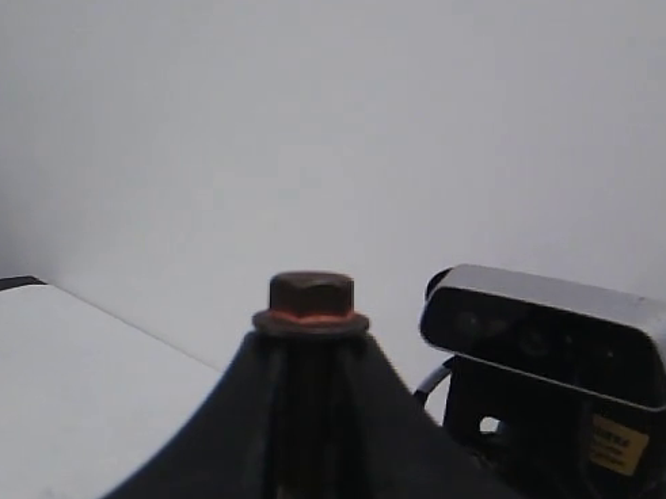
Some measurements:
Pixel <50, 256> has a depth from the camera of 883mm.
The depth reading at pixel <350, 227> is 712mm.
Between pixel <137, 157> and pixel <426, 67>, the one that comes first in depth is pixel <426, 67>.
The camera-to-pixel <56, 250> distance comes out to 879mm.
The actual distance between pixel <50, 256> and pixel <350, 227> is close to 432mm.
